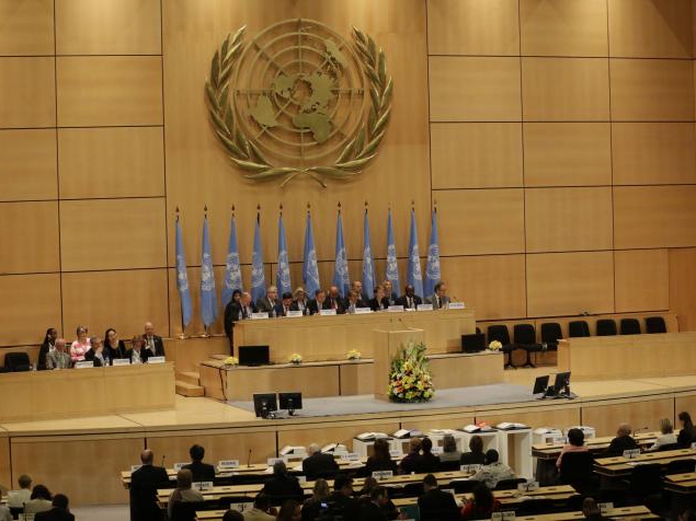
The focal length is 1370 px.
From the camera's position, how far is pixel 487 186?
23.4 meters

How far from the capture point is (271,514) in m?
11.7

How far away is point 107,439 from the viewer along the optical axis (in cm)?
1712

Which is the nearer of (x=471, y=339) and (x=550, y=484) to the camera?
(x=550, y=484)

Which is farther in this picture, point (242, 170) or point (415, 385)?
point (242, 170)

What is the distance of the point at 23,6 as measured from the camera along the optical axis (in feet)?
69.0

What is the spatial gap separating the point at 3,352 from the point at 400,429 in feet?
21.9

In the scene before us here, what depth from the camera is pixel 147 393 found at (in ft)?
61.1

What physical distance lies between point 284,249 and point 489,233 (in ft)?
12.2

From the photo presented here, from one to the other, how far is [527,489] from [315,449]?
270 centimetres

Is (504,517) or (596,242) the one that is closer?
(504,517)

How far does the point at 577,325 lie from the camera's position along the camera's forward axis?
23.4 meters

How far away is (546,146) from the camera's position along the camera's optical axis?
23632 mm

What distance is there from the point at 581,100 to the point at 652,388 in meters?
6.12

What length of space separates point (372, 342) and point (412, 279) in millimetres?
2547

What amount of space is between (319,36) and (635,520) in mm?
13145

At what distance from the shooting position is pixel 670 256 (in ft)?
80.3

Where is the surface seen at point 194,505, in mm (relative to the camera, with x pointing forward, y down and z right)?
(12542, 2238, -1402)

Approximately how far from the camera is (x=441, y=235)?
2316cm

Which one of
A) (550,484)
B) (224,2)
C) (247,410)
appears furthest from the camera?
(224,2)

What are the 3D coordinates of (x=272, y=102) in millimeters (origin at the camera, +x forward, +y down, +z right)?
(22118, -2555, -1219)

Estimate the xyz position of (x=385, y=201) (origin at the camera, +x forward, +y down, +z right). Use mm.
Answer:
(22852, -979, 622)

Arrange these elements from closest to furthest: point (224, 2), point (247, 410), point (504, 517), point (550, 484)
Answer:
point (504, 517), point (550, 484), point (247, 410), point (224, 2)
